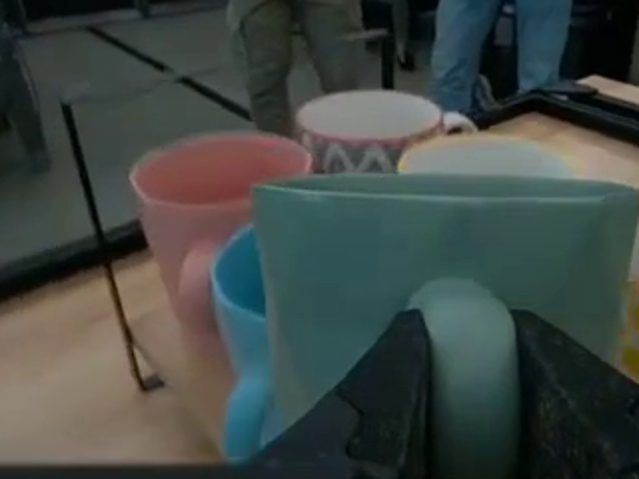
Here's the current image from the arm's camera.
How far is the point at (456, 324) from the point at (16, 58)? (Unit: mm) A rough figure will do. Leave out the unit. 2910
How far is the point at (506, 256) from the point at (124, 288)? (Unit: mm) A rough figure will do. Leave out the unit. 439
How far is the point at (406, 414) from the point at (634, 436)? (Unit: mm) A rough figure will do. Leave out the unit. 23
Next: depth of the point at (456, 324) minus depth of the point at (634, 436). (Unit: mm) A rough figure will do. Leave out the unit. 31
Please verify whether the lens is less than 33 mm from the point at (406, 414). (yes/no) no
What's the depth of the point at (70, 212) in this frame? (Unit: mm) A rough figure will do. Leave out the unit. 2451
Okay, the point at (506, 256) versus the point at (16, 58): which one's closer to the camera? point at (506, 256)
